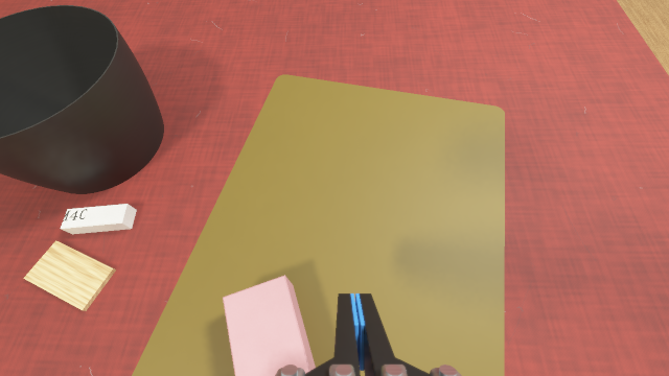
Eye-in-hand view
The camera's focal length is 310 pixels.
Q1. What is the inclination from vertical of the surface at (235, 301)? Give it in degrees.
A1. 90°.

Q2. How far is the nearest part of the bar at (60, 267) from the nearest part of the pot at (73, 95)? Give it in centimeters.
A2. 4.3 cm.

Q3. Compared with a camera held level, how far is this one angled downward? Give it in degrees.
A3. 61°.

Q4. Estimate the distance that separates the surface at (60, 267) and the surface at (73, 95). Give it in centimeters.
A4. 18.4 cm.

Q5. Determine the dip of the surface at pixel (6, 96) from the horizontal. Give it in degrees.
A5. 81°.

